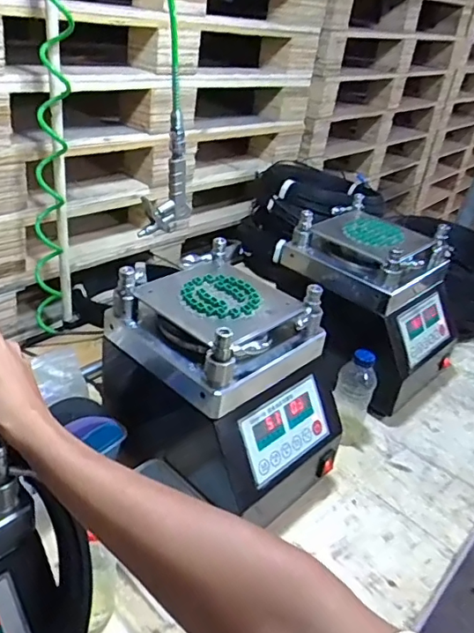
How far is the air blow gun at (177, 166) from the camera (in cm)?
76.6
